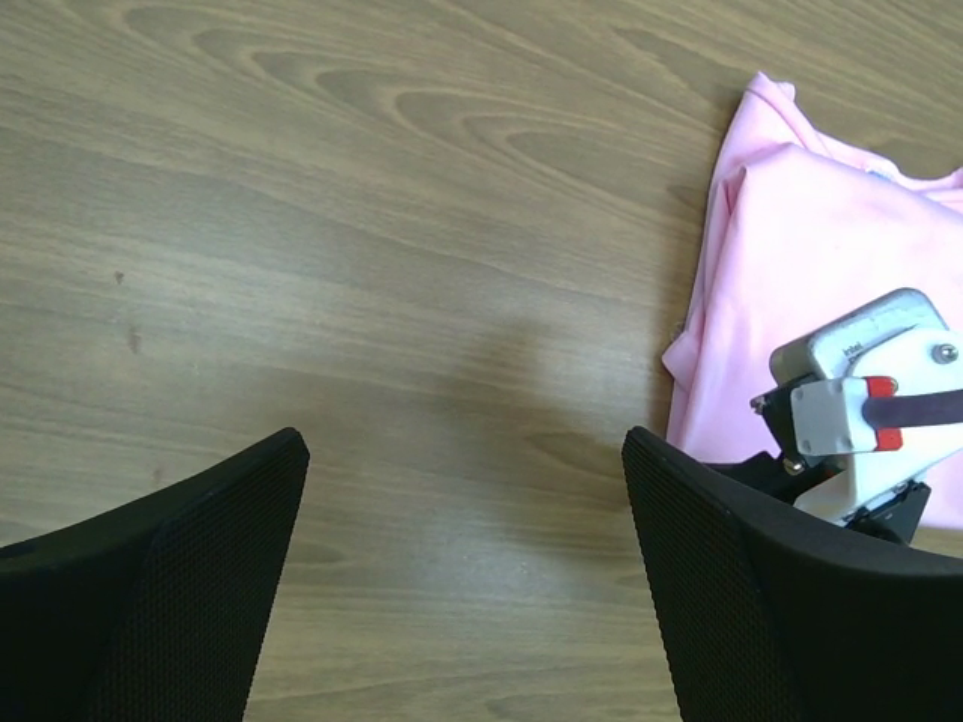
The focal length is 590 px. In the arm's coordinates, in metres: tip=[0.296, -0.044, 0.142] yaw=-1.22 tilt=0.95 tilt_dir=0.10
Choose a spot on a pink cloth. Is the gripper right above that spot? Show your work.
Pink cloth: pixel (817, 226)
Spot straight below the gripper: (381, 408)
Offset right in the picture ≈ 0.237 m
Offset up in the picture ≈ 0.097 m
Picture right, in the arm's axes = (cos(yaw), sin(yaw)) = (cos(-1.22), sin(-1.22)) = (0.344, -0.939)
Picture up, in the arm's axes = (-sin(yaw), cos(yaw)) = (0.939, 0.344)
Move = offset right × picture right + offset up × picture up = 0.237 × (0.344, -0.939) + 0.097 × (0.939, 0.344) = (0.173, -0.189) m
Target = tip + move = (0.296, -0.044) + (0.173, -0.189) = (0.469, -0.233) m
Length of the move = √(0.173² + (-0.189)²) = 0.256 m
Lined up (within 0.02 m)? 0.256 ≥ 0.02, so no
